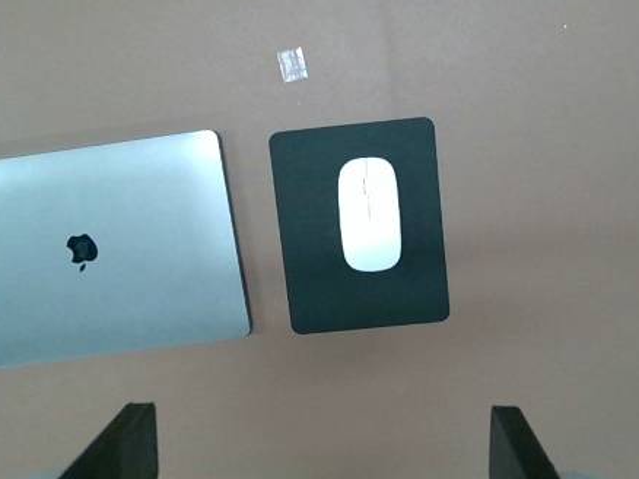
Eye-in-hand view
Which of the laptop @ x=85, y=250 or the white mouse @ x=366, y=187 would be the wrong answer to 'which is bigger in real life?'
Answer: the white mouse
Which way would you flick the laptop @ x=85, y=250, left or right from the camera's view, to widen its gap to the white mouse @ x=366, y=187?
Answer: left
Scanning this image left to right, as in English, would you reach the laptop @ x=85, y=250 before or after the centre?
Answer: before
